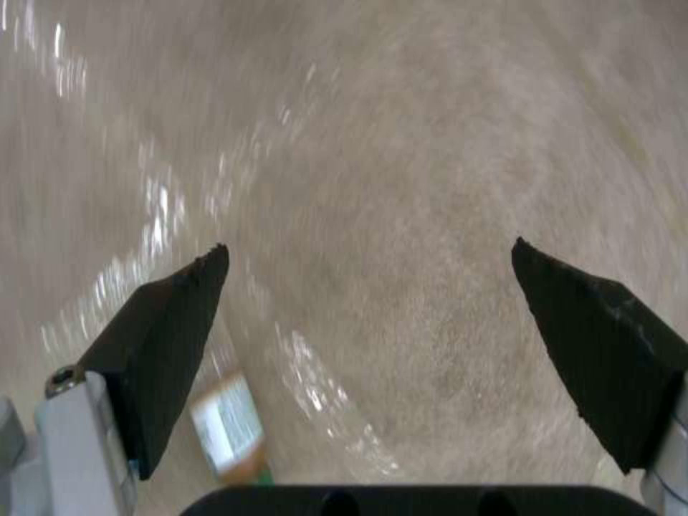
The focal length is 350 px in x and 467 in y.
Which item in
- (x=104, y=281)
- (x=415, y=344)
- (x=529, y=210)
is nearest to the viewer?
(x=104, y=281)

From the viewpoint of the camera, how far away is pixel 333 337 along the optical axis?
0.41 metres

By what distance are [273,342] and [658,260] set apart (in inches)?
26.07

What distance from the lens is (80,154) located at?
14.45 inches

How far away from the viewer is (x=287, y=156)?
1.432 feet

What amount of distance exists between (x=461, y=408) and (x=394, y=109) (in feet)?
1.04

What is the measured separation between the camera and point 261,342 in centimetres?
38.5

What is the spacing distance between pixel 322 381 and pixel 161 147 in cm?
26.9

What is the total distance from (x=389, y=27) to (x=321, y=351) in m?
0.38

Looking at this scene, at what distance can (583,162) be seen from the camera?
595mm

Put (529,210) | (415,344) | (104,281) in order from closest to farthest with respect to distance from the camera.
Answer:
(104,281)
(415,344)
(529,210)

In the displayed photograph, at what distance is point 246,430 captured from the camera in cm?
31.6

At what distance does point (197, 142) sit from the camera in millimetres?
406

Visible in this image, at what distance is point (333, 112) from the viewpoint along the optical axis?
0.47 metres

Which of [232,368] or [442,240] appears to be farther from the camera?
[442,240]

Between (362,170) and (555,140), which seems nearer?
(362,170)

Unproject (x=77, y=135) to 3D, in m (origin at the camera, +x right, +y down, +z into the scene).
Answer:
(-0.284, -0.100, 0.370)

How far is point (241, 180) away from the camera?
1.356 ft

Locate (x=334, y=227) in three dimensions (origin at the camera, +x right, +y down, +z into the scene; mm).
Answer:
(-12, -30, 437)

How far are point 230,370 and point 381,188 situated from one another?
0.25m

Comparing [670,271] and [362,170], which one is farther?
[670,271]

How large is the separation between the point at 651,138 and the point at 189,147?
2.672 ft

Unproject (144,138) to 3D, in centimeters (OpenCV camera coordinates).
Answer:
(-22.3, -10.2, 39.0)
